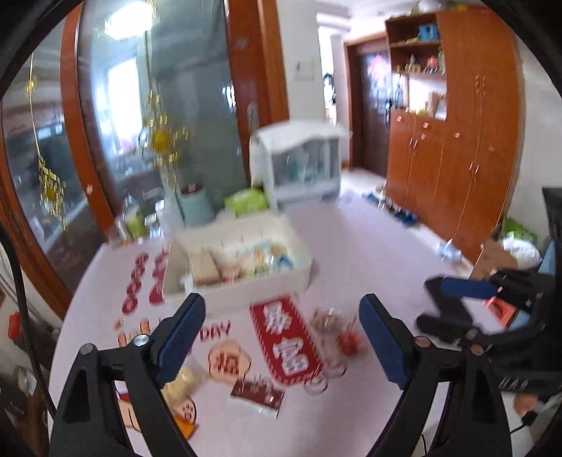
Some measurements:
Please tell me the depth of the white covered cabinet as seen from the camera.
Measured from the camera, the white covered cabinet is 63.7 cm away.
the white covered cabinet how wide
The physical width of the white covered cabinet comes out to 30.9 cm.
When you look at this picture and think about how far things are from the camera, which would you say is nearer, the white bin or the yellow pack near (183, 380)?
From the camera's viewpoint, the closer of the white bin and the yellow pack near (183, 380) is the yellow pack.
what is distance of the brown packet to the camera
Measured from the camera, the brown packet is 28.3 cm away.
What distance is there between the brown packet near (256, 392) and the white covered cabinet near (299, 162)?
The Euclidean distance from the brown packet to the white covered cabinet measures 60.7 cm.
